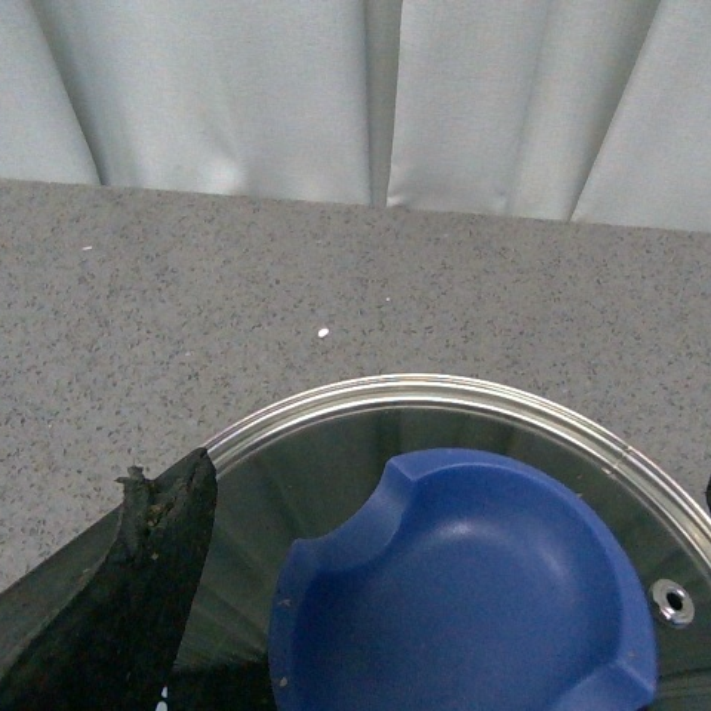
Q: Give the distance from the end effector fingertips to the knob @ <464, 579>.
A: My estimate: 0.018m.
